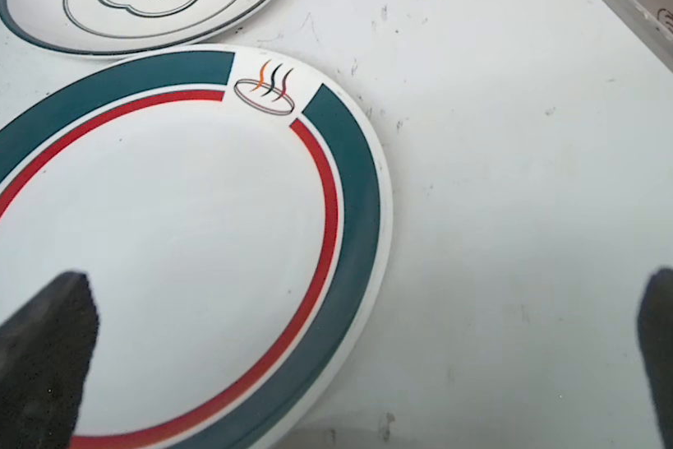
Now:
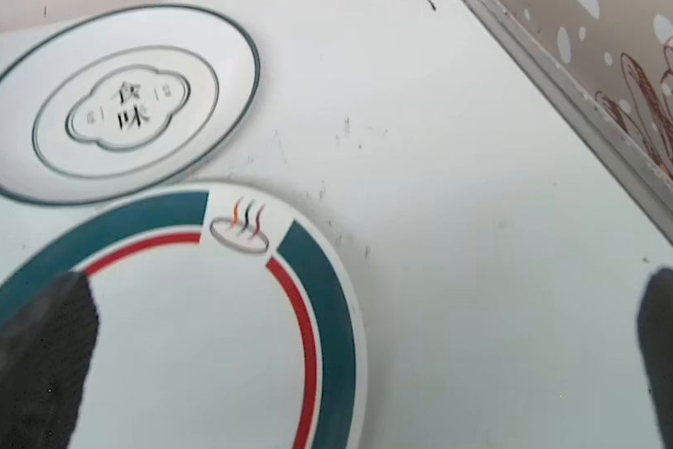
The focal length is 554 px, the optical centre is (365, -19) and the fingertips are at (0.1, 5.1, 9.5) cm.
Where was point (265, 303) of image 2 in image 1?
[287, 163]
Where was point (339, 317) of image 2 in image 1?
[366, 182]
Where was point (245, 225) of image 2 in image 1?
[271, 87]
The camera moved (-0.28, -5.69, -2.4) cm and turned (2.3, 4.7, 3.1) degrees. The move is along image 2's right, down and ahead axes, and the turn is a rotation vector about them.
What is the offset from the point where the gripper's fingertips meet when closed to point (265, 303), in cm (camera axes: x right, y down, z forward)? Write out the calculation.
Same point in image 1: (287, 163)
Lens distortion: small, but non-square pixels can throw off triangulation
Estimated depth ≈ 27.4 cm
Right of the camera ≈ -4.9 cm
Down from the camera ≈ 14.9 cm
From the fingertips = (right, down, depth) − fingertips = (-4.9, 14.9, 27.4) − (0.1, 5.1, 9.5) = (-5.0, 9.8, 17.9) cm
Would closing now pinch that exact spot? no
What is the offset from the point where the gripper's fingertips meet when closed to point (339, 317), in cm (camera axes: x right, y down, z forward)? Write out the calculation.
Same point in image 1: (366, 182)
Lens distortion: small, but non-square pixels can throw off triangulation
Estimated depth ≈ 25.4 cm
Right of the camera ≈ -1.2 cm
Down from the camera ≈ 14.4 cm
From the fingertips = (right, down, depth) − fingertips = (-1.2, 14.4, 25.4) − (0.1, 5.1, 9.5) = (-1.3, 9.3, 15.9) cm
Would closing now pinch that exact spot? no
